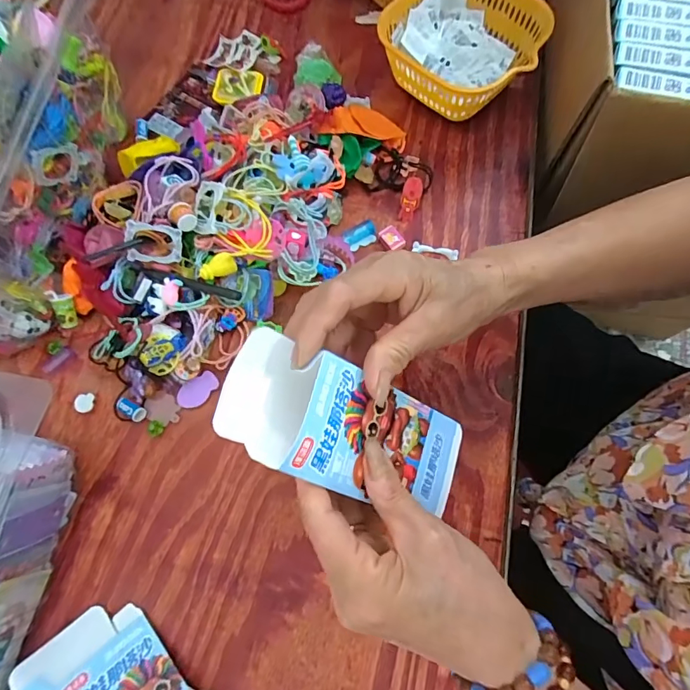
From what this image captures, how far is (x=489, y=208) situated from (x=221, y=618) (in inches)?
16.11

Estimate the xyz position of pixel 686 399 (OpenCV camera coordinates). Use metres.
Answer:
(0.271, 0.043, 0.358)

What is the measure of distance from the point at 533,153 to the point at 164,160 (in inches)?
13.57

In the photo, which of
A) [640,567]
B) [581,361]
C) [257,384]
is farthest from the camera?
[581,361]

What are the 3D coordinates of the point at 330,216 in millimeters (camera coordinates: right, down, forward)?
(-14, -118, 414)

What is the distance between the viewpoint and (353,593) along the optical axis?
206mm

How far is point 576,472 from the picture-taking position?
361mm

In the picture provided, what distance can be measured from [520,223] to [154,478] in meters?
0.387

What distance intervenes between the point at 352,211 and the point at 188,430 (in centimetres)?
24.7

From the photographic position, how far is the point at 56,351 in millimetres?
393

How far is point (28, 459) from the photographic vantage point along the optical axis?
0.323 metres

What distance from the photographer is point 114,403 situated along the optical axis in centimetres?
37.8

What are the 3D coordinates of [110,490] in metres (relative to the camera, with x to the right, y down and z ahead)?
(-0.187, 0.116, 0.359)

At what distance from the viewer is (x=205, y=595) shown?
0.333m

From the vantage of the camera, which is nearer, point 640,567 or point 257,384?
point 257,384

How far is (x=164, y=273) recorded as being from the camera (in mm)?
383

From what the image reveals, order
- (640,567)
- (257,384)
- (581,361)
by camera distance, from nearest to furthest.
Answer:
1. (257,384)
2. (640,567)
3. (581,361)

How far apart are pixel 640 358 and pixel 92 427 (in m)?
0.544

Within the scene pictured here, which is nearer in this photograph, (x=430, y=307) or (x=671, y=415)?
(x=430, y=307)

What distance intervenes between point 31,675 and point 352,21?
25.57 inches

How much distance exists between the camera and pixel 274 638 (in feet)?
1.057

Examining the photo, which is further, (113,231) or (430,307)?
(113,231)

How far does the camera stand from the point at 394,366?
0.796ft
